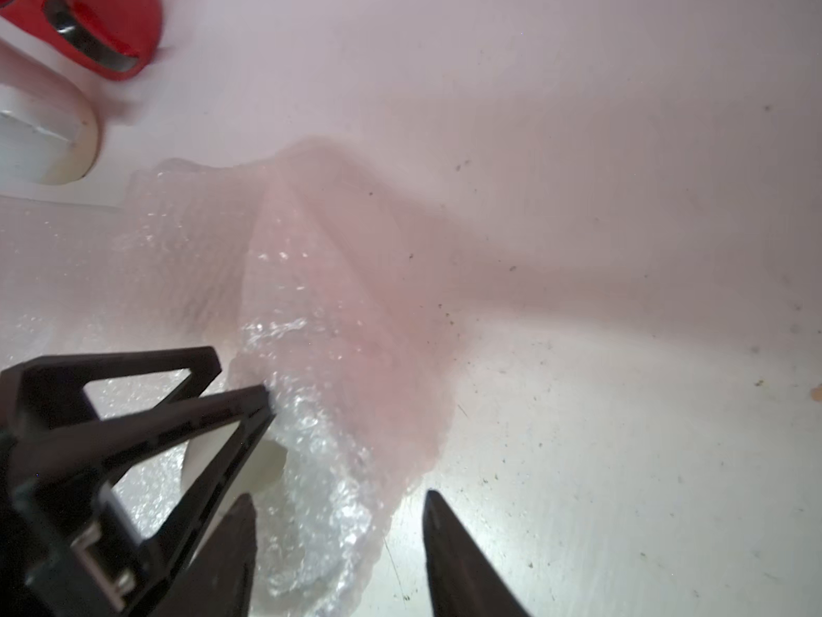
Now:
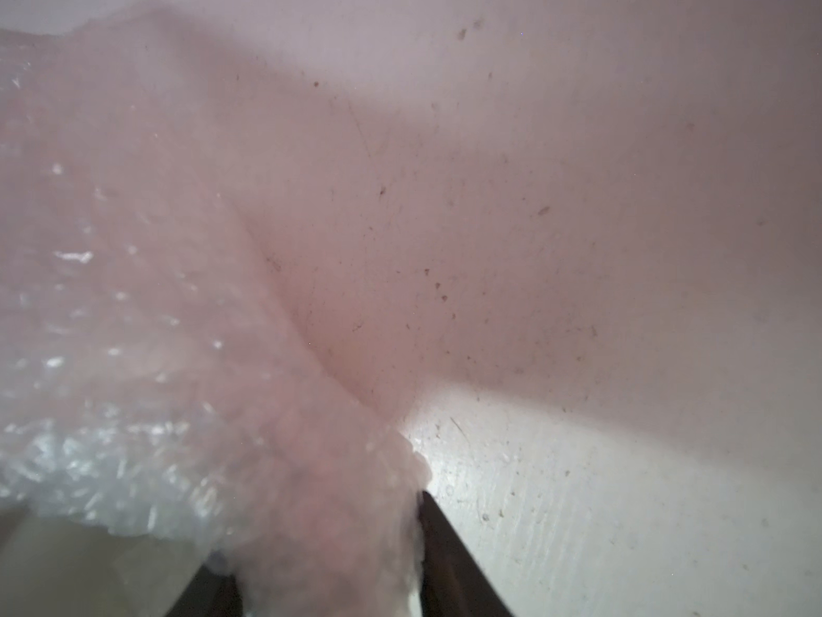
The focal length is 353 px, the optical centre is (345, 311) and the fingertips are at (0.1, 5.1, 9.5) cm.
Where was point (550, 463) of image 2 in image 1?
[528, 437]
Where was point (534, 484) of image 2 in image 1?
[518, 454]
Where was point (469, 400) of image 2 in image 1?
[471, 393]
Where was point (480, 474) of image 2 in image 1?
[479, 447]
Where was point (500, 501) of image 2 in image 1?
[495, 467]
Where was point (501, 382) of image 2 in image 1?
[491, 380]
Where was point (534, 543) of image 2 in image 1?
[521, 500]
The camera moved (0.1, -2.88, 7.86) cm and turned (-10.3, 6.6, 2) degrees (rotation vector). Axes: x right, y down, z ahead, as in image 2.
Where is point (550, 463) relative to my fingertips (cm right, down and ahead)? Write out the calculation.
Same point in image 1: (528, 437)
Lens distortion: small
Without the rotation = (528, 437) rotated by (10.3, -6.6, -2) degrees = (475, 360)
Shift in y = 360 − 463 = -103 px
Pixels from centre = 360 − 311 = 49 px
Depth = (focal length × move down − pixels from centre × move ahead) ÷ shift = (353 × (-2.88) − 49 × 7.86) ÷ (-103) = (-1016.64 − 385.14) ÷ (-103) = -1401.78 ÷ (-103) = 13.6 cm
Right of the camera ≈ 7.9 cm
Down from the camera ≈ 5.5 cm
From the fingertips = (right, down, depth) − fingertips = (7.9, 5.5, 13.6) − (0.1, 5.1, 9.5) = (7.8, 0.4, 4.1) cm
Between the fingers? no
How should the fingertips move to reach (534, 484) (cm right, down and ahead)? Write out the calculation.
Same point in image 1: (518, 454)
Lens distortion: small
Without the rotation = (518, 454) rotated by (10.3, -6.6, -2) degrees = (466, 375)
Shift in y = 375 − 484 = -109 px
Pixels from centre = 375 − 311 = 64 px
Depth = (focal length × move down − pixels from centre × move ahead) ÷ shift = (353 × (-2.88) − 64 × 7.86) ÷ (-109) = (-1016.64 − 503.04) ÷ (-109) = -1519.68 ÷ (-109) = 13.9 cm
Right of the camera ≈ 7.5 cm
Down from the camera ≈ 6.4 cm
From the fingertips = (right, down, depth) − fingertips = (7.5, 6.4, 13.9) − (0.1, 5.1, 9.5) = (7.4, 1.3, 4.4) cm
Between the fingers? no
